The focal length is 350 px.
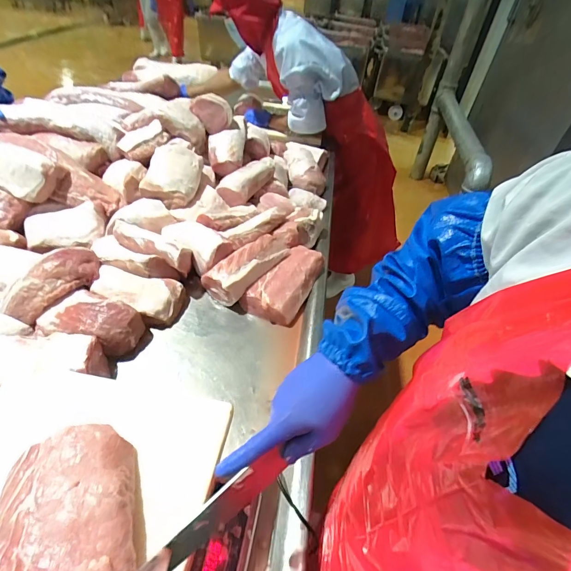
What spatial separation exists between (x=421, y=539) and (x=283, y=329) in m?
0.536

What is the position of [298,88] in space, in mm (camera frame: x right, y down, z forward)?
(45, -674, 1214)

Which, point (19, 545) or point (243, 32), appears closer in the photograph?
point (19, 545)

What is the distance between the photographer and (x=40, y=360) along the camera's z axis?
22.85 inches

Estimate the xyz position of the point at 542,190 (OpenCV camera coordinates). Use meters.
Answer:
(0.195, -0.072, 0.269)

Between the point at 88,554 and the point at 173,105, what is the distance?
1.029m

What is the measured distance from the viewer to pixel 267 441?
1.187 ft

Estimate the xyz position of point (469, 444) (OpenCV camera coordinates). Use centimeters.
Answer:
(10.8, 9.4, 20.8)

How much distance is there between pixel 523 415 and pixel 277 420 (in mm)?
234

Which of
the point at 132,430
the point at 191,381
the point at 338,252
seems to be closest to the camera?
the point at 132,430

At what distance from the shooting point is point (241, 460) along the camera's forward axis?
0.360 m

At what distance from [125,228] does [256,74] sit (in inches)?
49.00

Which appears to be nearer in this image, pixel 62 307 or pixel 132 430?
pixel 132 430

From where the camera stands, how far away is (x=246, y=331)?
2.403ft

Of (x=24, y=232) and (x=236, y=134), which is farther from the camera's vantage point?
(x=236, y=134)

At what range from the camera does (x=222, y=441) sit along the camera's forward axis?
1.454 feet

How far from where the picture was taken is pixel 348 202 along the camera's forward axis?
1526 millimetres

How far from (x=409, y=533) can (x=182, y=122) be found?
3.416 ft

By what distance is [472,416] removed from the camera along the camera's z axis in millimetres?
220

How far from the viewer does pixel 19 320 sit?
2.160 feet

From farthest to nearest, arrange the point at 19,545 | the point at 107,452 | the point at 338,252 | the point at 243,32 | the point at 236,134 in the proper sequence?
1. the point at 338,252
2. the point at 243,32
3. the point at 236,134
4. the point at 107,452
5. the point at 19,545

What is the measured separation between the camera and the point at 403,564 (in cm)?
23.0

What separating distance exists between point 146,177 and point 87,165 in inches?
9.15
